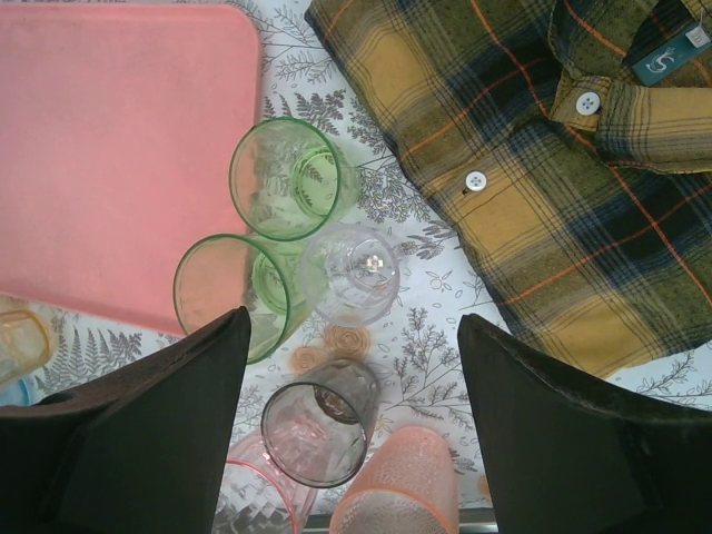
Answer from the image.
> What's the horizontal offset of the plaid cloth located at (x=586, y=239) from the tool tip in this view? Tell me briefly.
It comes to 14 centimetres to the right.
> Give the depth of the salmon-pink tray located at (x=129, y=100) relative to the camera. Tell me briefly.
The salmon-pink tray located at (x=129, y=100) sits about 37 centimetres away.
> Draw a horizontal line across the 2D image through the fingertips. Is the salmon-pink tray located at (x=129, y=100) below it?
No.
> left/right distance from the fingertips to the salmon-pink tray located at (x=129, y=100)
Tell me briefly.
Looks like 20 centimetres to the left.
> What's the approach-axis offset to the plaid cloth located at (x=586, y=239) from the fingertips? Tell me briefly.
10 centimetres ahead.
